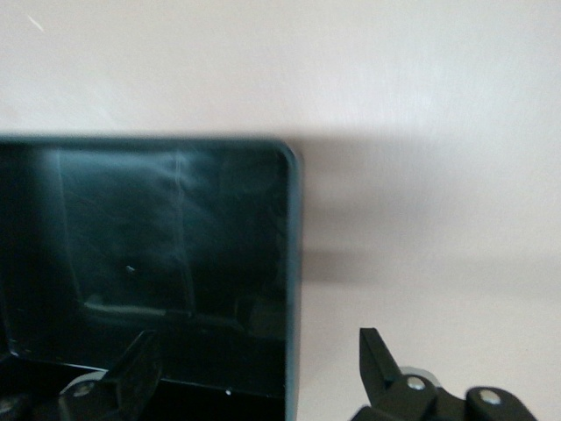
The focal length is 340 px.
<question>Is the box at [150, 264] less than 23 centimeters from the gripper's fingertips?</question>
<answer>yes</answer>
